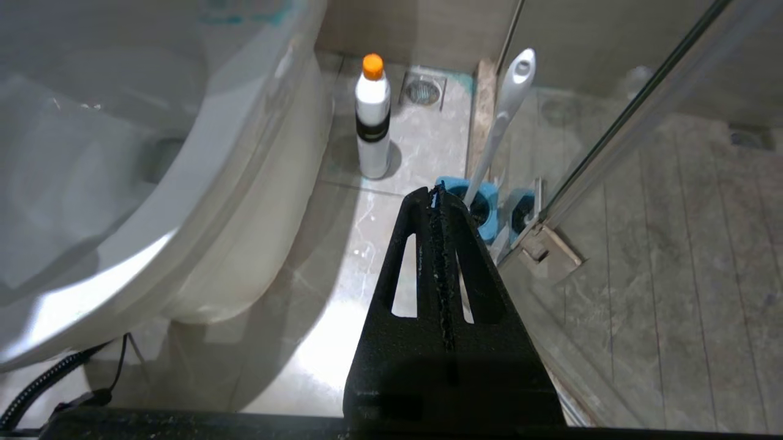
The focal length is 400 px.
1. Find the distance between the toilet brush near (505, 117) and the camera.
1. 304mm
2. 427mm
2
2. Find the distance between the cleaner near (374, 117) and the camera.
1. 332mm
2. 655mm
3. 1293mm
2
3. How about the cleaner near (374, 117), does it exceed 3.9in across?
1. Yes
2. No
2
